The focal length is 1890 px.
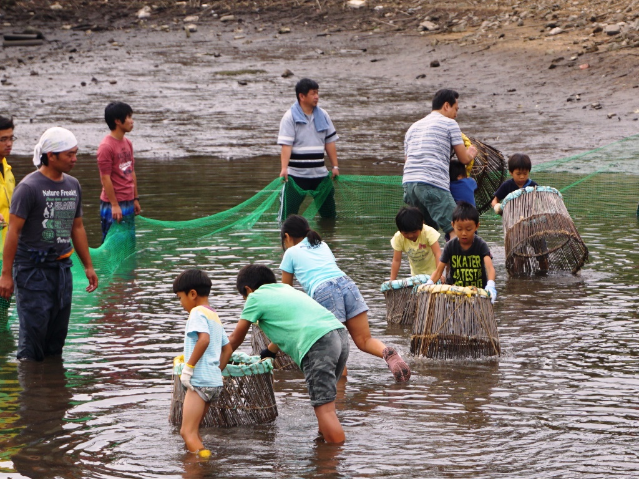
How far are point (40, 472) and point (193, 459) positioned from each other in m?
0.83

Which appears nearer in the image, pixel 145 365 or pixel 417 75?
pixel 145 365

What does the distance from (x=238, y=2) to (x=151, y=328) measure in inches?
1767

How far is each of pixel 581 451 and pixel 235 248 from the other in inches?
448

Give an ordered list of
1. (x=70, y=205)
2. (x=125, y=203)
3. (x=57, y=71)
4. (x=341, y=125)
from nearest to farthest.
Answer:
(x=70, y=205), (x=125, y=203), (x=341, y=125), (x=57, y=71)

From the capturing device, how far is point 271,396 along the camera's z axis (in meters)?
11.4

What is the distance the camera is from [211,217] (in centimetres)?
2153

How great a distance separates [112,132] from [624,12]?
89.3 ft

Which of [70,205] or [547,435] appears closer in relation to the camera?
[547,435]

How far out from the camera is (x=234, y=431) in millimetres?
11250

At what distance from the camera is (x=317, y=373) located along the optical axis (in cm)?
1063

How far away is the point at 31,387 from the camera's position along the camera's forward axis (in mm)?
12766

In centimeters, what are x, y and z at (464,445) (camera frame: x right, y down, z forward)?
(80, 114, 1044)

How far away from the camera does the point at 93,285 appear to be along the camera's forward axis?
14023 millimetres

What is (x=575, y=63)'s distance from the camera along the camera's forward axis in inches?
1564

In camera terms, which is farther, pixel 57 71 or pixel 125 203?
pixel 57 71

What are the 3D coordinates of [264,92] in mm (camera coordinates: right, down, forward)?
(-1248, -3359, 43219)

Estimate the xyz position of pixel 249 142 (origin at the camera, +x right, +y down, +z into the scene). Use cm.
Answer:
(-137, -189, 3687)

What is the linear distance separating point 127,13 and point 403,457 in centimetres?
5054

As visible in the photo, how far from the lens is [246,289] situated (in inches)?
437

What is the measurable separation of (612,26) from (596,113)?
6513mm

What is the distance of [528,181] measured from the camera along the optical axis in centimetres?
1895

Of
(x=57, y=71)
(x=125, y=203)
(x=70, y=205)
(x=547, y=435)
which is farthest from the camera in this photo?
(x=57, y=71)
